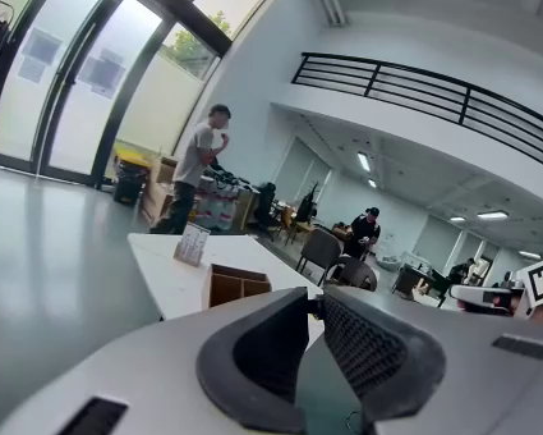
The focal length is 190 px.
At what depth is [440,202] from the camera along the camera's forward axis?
11.516 feet

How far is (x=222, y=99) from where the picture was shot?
8.836 ft

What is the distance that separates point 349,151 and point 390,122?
2.418 metres

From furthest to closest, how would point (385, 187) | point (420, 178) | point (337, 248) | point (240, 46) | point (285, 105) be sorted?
point (385, 187) > point (420, 178) > point (285, 105) > point (240, 46) > point (337, 248)

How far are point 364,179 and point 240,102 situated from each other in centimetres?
376.1

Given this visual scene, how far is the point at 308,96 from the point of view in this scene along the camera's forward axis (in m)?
2.867

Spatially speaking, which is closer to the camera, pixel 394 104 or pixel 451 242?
pixel 394 104

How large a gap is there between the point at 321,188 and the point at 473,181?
157.69 inches

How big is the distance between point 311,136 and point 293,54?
2059 millimetres

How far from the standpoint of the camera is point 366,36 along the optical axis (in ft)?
8.053

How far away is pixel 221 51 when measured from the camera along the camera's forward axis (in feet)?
7.930

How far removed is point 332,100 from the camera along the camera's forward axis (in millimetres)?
2610

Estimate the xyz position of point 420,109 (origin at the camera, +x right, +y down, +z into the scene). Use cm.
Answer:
(212.3, -155.9, 199.6)

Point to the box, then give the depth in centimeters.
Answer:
(239, 283), 59.0 centimeters

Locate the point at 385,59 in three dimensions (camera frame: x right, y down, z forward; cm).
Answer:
(183.4, -270.0, 226.4)

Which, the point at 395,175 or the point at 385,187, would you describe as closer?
the point at 395,175

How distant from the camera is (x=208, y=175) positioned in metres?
2.660

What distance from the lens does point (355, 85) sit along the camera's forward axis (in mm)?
2551
